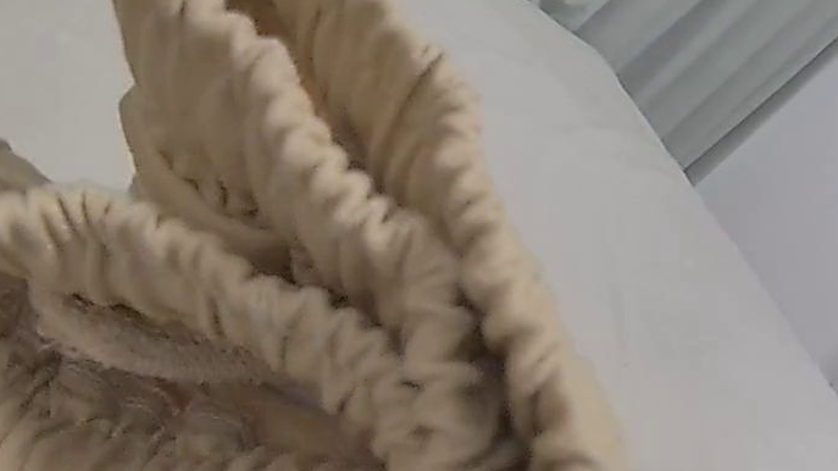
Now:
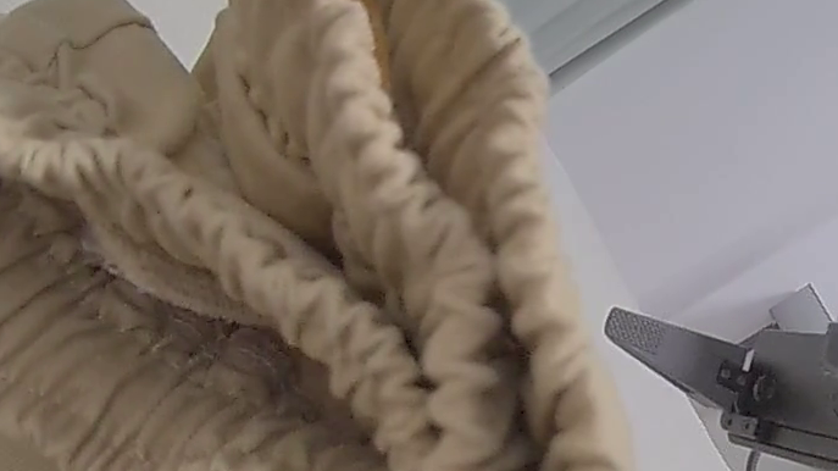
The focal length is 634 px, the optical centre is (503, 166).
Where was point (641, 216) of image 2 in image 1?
[812, 277]
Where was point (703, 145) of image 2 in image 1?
out of view
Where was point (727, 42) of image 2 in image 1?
out of view
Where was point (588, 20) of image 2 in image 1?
[737, 95]
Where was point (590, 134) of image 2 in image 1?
[754, 203]
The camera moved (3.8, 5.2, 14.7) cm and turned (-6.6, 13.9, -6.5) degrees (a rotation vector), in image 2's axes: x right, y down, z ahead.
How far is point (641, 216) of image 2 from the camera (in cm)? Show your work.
Match in image 1: (812, 277)
Lens distortion: too large to triangulate
Depth by eye ~ 208.2 cm
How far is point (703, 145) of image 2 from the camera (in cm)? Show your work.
Match in image 1: out of view, so can't triangulate
Depth by eye ~ 203.6 cm
